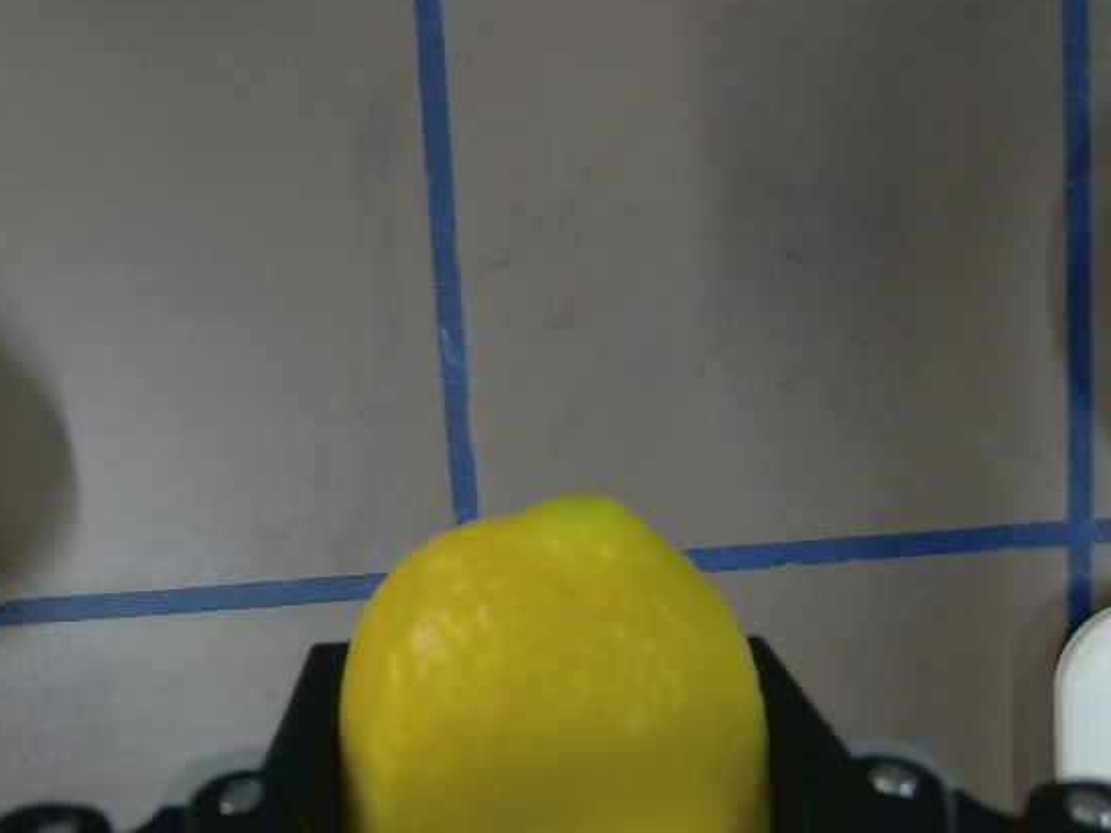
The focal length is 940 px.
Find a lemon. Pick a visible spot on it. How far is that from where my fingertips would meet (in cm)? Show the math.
Where the fingertips would meet: pixel (534, 685), depth ~ 16.0 cm
Lemon: pixel (549, 675), depth ~ 11.9 cm
Forward = object depth - fingertip depth = 11.9 - 16.0 = -4.1 cm
Right of the fingertips ~ -0.1 cm
Down from the fingertips ~ -1.6 cm
Distance = sqrt(forward**2 + right**2 + down**2) = sqrt((-4.1)**2 + (-0.1)**2 + (-1.6)**2) = 4.4 cm
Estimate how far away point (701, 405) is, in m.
0.36
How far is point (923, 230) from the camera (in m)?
0.35
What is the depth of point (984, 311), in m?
0.36
